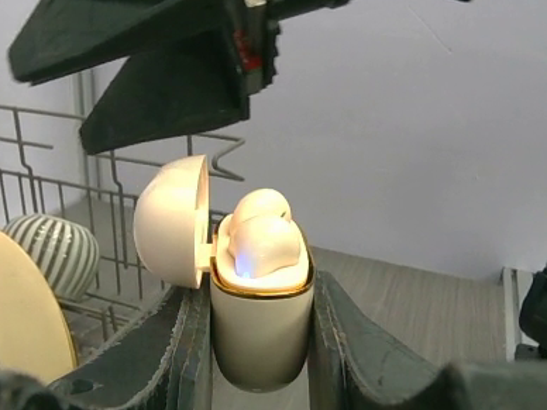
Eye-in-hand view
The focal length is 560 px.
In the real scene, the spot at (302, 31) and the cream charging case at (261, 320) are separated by 75 cm, point to point.
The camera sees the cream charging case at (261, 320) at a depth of 11 cm.
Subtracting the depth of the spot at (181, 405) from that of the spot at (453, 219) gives 74 cm.
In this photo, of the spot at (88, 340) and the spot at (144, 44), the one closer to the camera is the spot at (144, 44).
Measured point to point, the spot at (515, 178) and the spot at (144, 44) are 69 cm apart.
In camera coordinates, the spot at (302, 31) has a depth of 80 cm.
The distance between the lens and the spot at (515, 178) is 77 cm.
